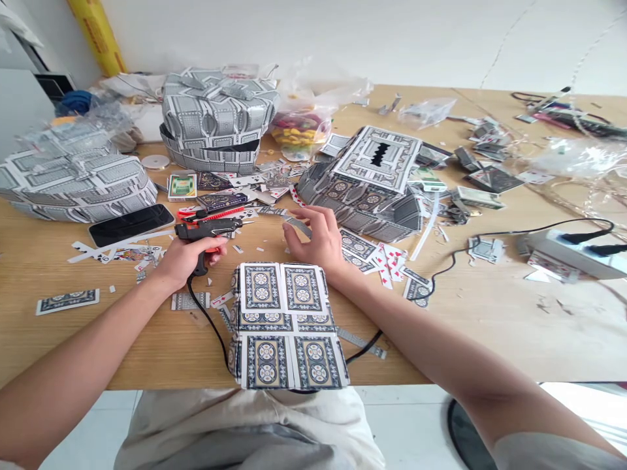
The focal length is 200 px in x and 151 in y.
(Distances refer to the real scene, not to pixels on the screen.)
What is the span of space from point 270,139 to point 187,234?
0.452 meters

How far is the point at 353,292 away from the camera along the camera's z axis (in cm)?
35.0

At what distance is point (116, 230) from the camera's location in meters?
0.314

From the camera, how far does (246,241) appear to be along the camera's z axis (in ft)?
1.217

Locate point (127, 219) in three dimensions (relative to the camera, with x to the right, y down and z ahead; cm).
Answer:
(-37.1, -4.4, 32.1)

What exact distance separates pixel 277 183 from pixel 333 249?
0.787ft

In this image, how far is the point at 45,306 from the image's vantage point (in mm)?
188

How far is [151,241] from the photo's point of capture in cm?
30.5

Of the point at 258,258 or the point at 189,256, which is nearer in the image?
the point at 189,256

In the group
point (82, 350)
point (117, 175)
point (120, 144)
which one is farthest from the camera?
point (120, 144)

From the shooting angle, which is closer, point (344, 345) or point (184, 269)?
point (184, 269)

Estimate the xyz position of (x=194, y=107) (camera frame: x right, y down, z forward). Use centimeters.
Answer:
(-18.5, -27.8, 28.8)

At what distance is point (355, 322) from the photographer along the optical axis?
0.357m

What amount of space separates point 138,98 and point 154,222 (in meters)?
0.612

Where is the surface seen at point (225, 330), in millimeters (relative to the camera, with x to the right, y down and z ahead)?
(-121, 184, 273)

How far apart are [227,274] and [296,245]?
133 mm

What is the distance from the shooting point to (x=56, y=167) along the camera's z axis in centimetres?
20.8

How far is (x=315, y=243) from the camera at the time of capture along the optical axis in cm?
32.1

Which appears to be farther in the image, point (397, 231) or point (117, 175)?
point (397, 231)

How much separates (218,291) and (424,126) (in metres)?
0.928

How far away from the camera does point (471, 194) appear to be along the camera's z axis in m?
0.638

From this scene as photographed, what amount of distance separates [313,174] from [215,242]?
11.92 inches

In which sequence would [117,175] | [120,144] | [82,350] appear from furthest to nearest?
[120,144] > [117,175] > [82,350]
